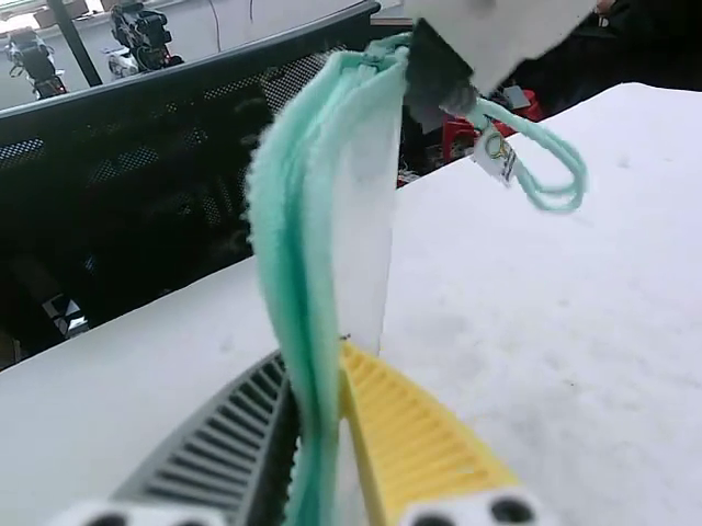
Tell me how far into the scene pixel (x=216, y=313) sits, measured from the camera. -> Approx. 17 in.
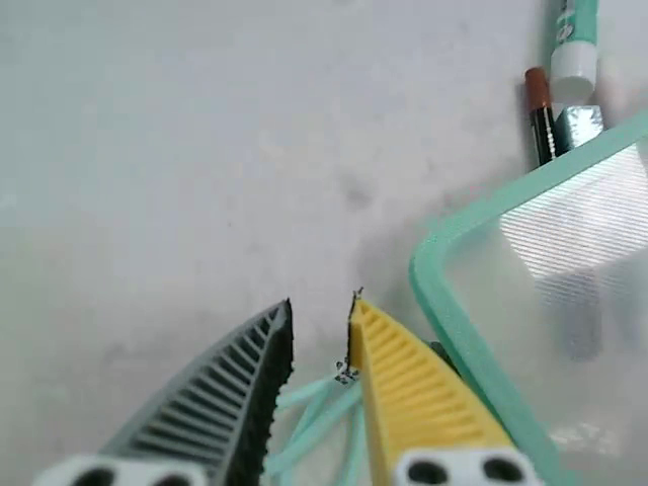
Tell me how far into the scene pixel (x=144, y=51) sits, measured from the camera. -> Approx. 11 in.
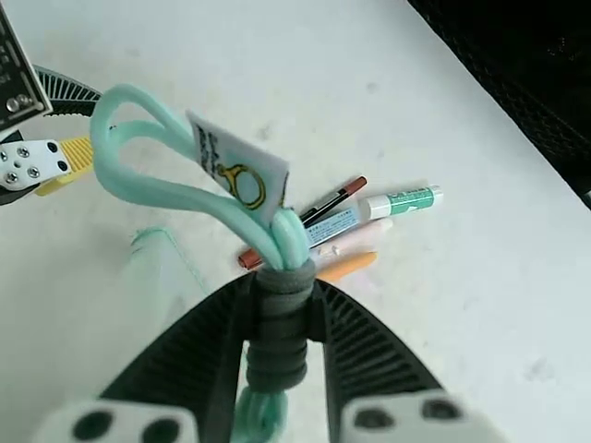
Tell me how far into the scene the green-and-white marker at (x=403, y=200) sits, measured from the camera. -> Approx. 15 in.
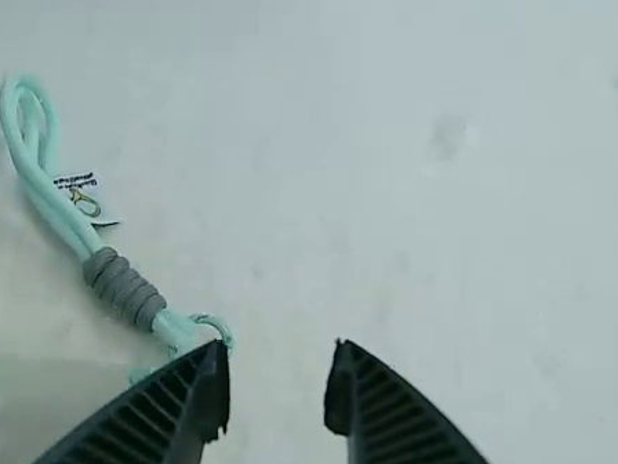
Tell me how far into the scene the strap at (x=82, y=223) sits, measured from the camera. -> Approx. 10 in.
